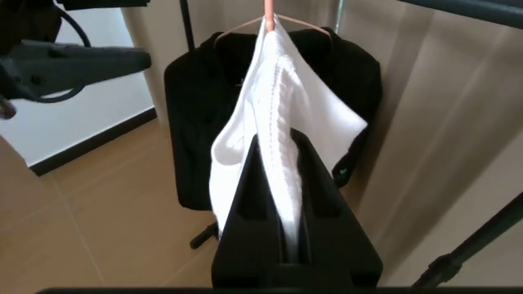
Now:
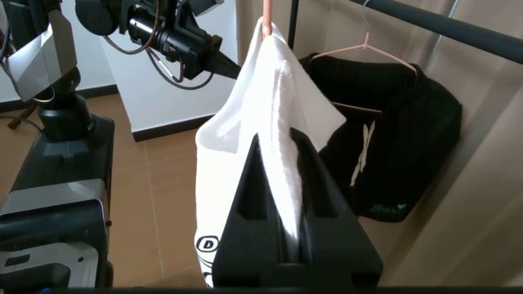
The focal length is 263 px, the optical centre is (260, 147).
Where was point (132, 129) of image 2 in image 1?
[28, 163]
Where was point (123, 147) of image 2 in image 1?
[23, 188]
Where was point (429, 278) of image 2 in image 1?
[380, 225]
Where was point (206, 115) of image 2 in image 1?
[119, 122]
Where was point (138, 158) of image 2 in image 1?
[47, 194]
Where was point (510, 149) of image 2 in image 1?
[427, 95]
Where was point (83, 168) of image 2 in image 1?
out of view
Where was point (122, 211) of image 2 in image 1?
[46, 264]
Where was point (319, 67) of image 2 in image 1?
[229, 47]
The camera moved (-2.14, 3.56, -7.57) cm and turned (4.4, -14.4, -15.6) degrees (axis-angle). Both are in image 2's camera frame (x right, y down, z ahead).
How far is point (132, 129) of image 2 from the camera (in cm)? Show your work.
Match in image 1: (28, 163)
Lens distortion: too large to triangulate
Depth by eye ≈ 185.6 cm
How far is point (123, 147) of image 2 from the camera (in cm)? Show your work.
Match in image 1: (23, 188)
Lens distortion: too large to triangulate
Depth by eye ≈ 184.6 cm
